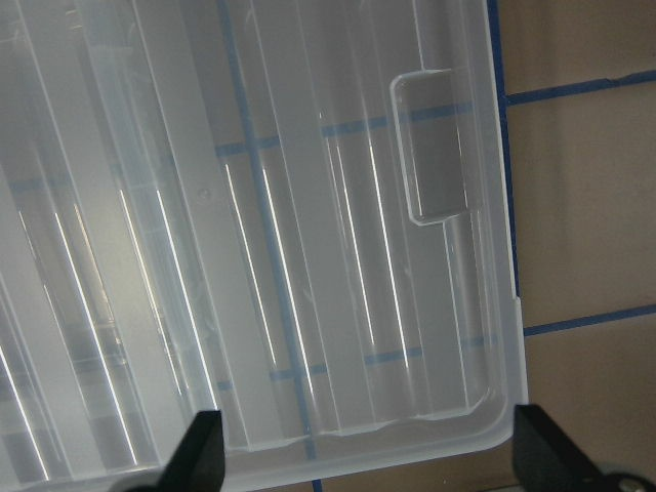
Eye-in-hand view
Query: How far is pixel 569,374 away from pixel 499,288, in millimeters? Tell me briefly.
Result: The straight-line distance between pixel 569,374 and pixel 499,288 is 294 millimeters.
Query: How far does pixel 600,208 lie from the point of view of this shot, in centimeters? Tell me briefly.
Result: Seen from the camera, pixel 600,208 lies at a depth of 47.9 centimeters.
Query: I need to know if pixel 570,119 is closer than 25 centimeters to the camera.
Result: no
